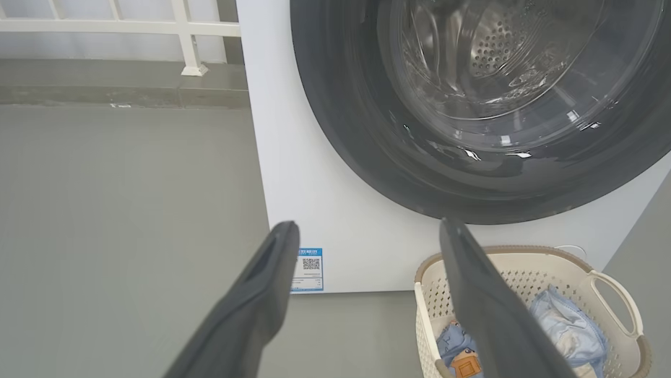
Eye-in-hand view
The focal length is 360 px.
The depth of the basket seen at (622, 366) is 0.42 meters.
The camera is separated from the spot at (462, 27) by 0.39 meters.
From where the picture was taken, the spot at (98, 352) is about 0.56 meters away.
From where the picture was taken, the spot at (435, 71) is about 0.42 meters away.
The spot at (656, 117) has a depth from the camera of 0.36 meters.
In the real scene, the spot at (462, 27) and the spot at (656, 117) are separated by 0.25 meters, point to point.
